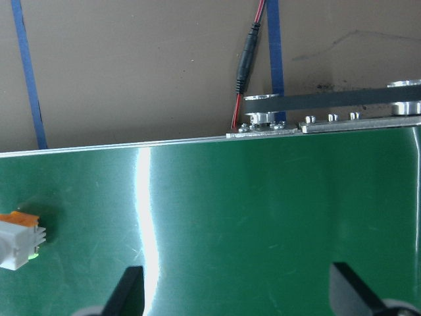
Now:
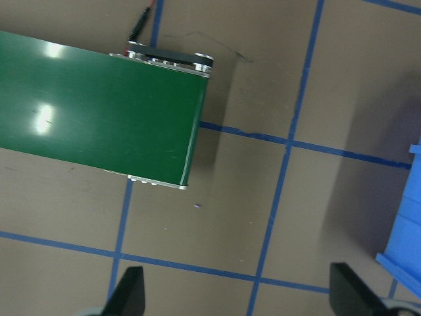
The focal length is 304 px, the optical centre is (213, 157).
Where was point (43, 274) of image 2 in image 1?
out of view
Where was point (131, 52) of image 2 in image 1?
[254, 115]
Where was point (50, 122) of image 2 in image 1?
[164, 268]
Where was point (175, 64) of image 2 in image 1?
[353, 116]
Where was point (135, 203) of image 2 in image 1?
out of view
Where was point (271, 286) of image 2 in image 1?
out of view
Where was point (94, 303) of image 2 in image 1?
out of view
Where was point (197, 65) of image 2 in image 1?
[399, 105]
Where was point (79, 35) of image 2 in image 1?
[160, 105]
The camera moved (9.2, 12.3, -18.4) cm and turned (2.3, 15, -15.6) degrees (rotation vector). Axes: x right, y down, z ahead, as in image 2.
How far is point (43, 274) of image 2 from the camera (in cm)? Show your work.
Match in image 1: out of view, so can't triangulate
Estimated depth ≈ 50.3 cm
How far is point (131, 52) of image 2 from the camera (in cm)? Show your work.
Match in image 1: (254, 115)
Lens distortion: small
Corrected for the turn = (254, 115) rotated by (-2.3, -15, 15.6) degrees = (183, 129)
Disparity in y = 129 − 52 = 77 px
Pixels from centre = 129 − 157 = -28 px
Depth = (focal length × move down − pixels from centre × move ahead) / disparity = (304 × 12.3 − (-28) × (-18.4)) / 77 = (3739.2 − 515.2) / 77 = 3224 / 77 = 41.9 cm
